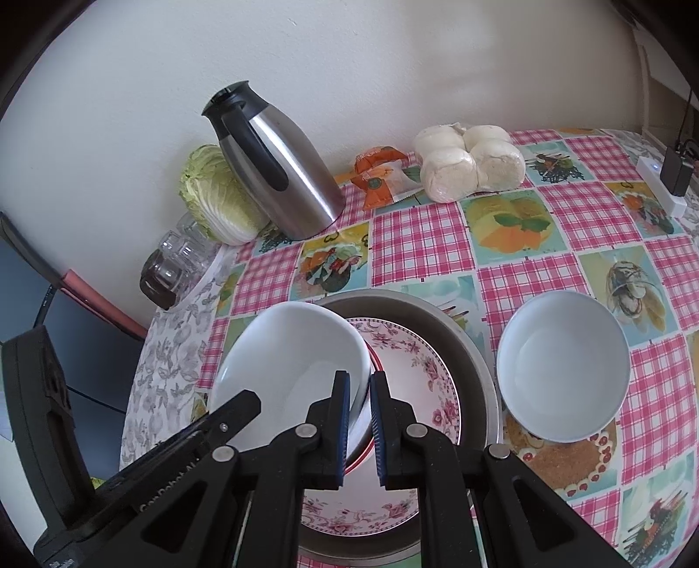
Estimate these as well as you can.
Q: Determine whether the spot at pixel (x=173, y=383) is positioned at a distance of less than 21 cm from the camera. (Y/N)
A: N
Q: Determine whether the spot at pixel (x=151, y=175) is positioned at a distance of less than 100 cm from the camera. (Y/N)
A: Y
Q: Determine whether the spot at pixel (x=473, y=244) is positioned at a distance of less than 20 cm from the camera. (Y/N)
A: N
Q: Determine whether the spot at pixel (x=306, y=220) is positioned at a distance of less than 20 cm from the camera. (Y/N)
A: N
Q: Determine whether the spot at pixel (x=154, y=393) is positioned at a distance of less than 100 cm from the camera. (Y/N)
A: Y
Q: Determine whether the spot at pixel (x=196, y=410) is positioned at a distance of less than 23 cm from the camera. (Y/N)
A: N
Q: quick q: the spot at pixel (x=578, y=300) under 32 cm from the cam? (Y/N)
A: Y
